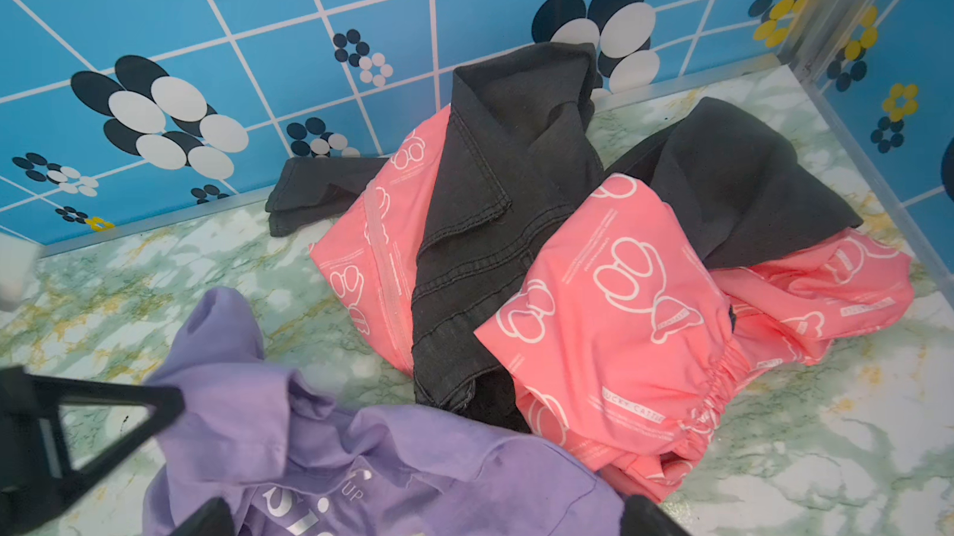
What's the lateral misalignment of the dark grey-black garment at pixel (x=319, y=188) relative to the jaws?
left 4.7 inches
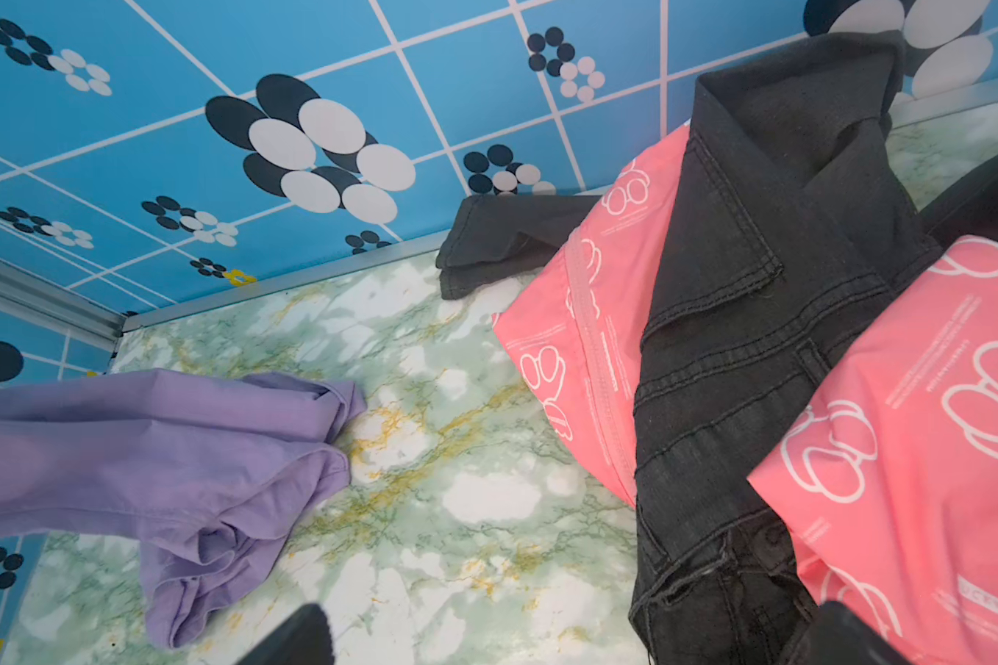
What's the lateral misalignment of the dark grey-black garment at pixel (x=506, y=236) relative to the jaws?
left 1.9 inches
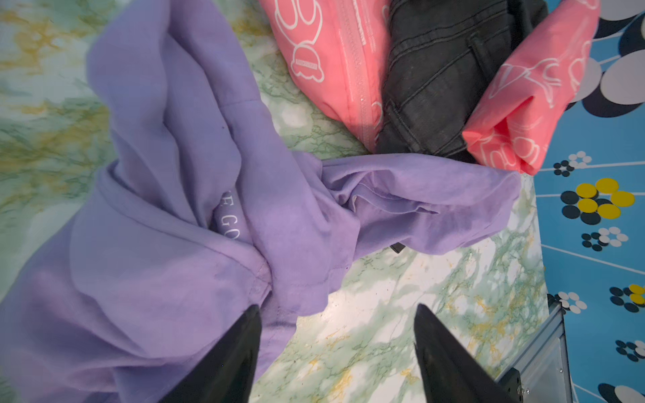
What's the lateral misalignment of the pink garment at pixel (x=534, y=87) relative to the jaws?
right 6.0 inches
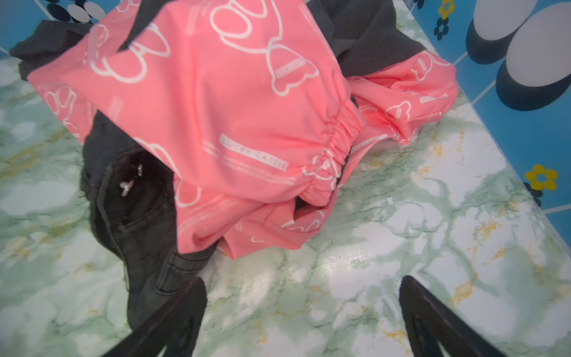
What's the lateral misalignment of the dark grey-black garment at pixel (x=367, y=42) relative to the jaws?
right 2.7 inches
